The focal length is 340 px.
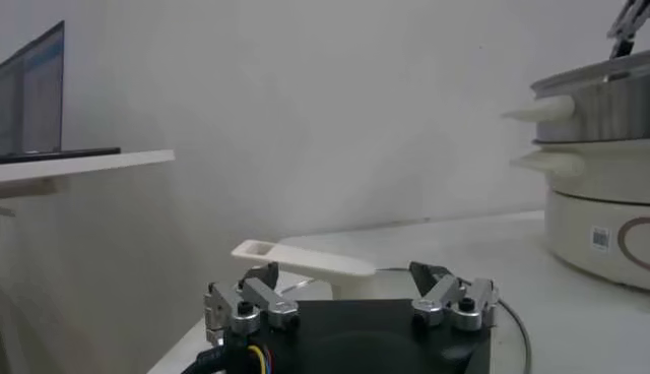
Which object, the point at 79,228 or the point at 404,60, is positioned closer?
the point at 404,60

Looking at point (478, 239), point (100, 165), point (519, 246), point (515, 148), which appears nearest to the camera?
point (100, 165)

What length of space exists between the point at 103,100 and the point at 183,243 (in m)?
0.40

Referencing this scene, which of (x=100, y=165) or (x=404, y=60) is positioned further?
(x=404, y=60)

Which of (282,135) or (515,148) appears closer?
(515,148)

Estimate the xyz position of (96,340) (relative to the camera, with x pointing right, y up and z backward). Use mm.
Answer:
(-650, -421, -944)

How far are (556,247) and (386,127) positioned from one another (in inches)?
15.09

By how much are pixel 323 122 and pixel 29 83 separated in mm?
654

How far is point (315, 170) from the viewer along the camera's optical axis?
731mm

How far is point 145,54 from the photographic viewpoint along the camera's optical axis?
2.527 feet

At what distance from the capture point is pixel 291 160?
739mm

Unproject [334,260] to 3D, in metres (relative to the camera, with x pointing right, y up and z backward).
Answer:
(0.009, -0.066, -0.328)

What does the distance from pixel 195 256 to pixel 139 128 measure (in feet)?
1.11

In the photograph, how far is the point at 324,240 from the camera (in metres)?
0.68

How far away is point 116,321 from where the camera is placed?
0.92 m

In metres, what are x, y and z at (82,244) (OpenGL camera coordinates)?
(-0.655, -0.140, -0.897)

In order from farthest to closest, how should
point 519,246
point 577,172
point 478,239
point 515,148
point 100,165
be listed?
point 515,148, point 478,239, point 519,246, point 100,165, point 577,172

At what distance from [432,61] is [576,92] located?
1.192 ft

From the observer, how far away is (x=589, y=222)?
33.5cm

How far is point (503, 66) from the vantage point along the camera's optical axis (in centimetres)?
62.8

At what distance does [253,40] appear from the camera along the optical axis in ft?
2.34

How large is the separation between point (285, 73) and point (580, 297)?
62.1 centimetres

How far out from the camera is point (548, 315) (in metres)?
0.30
